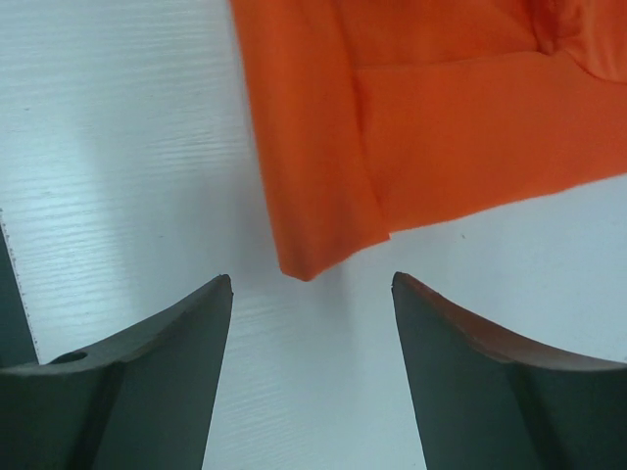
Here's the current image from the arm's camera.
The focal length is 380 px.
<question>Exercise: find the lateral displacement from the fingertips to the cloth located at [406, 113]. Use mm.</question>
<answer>right by 52</answer>
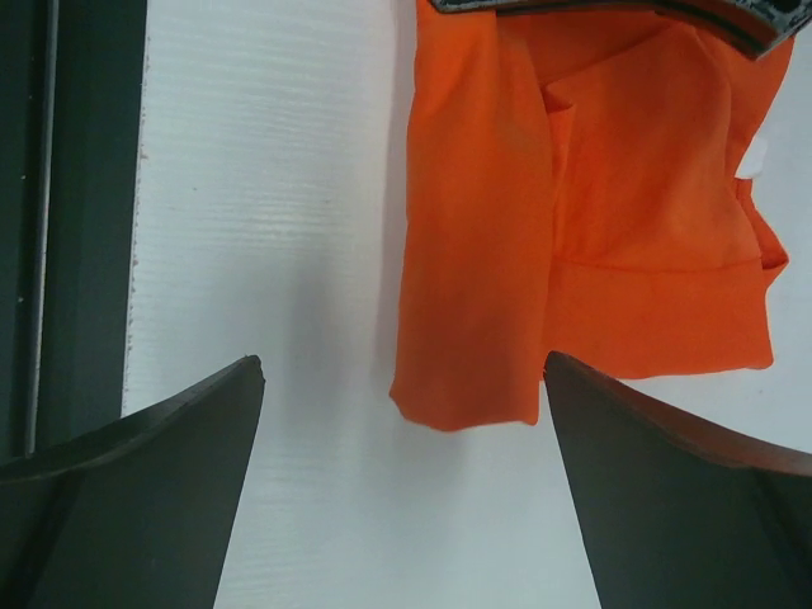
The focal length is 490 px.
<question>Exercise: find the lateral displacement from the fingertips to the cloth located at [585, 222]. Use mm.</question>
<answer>right by 91</answer>
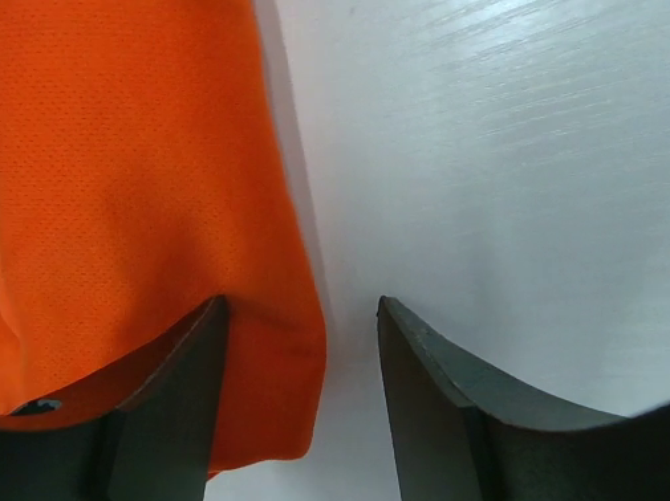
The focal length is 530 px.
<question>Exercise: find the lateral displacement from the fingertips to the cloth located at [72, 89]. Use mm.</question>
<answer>left by 56</answer>
